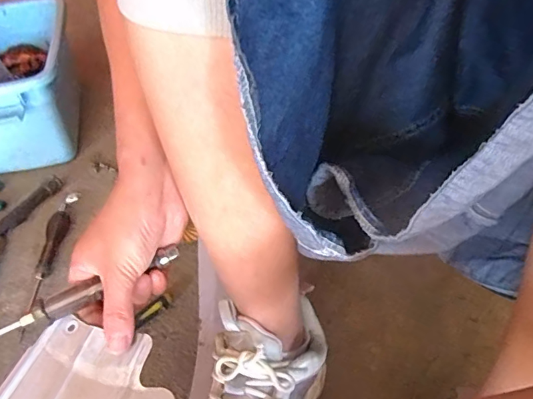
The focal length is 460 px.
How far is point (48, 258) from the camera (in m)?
0.609
